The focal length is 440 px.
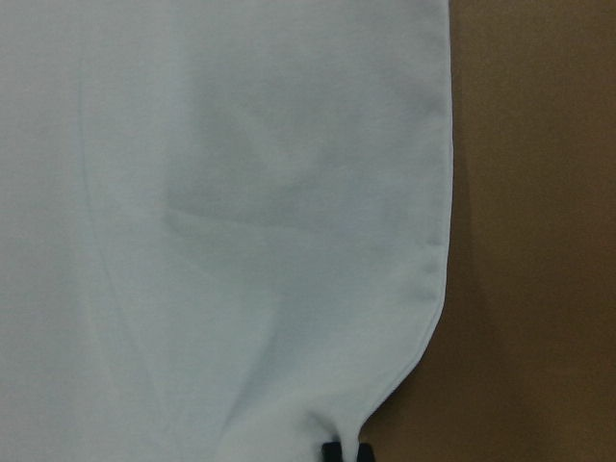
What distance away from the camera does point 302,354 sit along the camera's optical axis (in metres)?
0.209

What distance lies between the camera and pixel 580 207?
0.194 meters

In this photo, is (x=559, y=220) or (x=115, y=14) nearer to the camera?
(x=559, y=220)

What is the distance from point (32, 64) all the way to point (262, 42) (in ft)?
0.448

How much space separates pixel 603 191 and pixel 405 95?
9.6 cm

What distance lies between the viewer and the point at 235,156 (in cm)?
22.5

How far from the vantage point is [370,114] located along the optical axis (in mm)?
214

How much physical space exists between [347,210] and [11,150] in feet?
0.640

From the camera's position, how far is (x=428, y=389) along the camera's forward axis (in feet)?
0.657

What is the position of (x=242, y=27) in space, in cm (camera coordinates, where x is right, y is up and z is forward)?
(-3.5, 10.4, 22.9)

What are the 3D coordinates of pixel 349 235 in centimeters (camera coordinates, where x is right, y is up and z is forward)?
(1.9, -0.3, 21.1)

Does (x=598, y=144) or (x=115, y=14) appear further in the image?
(x=115, y=14)

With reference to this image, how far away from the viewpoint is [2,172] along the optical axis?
252 mm

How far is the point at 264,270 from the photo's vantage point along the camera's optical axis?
219 mm

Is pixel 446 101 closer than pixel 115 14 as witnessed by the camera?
Yes

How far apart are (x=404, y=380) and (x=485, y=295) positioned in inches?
2.09

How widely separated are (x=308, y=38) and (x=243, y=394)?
0.177 m

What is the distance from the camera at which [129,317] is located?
0.758 ft

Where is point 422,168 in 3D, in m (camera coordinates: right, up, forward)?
(0.053, 0.028, 0.208)

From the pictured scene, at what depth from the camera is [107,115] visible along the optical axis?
0.241 m

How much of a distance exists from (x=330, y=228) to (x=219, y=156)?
2.68 inches
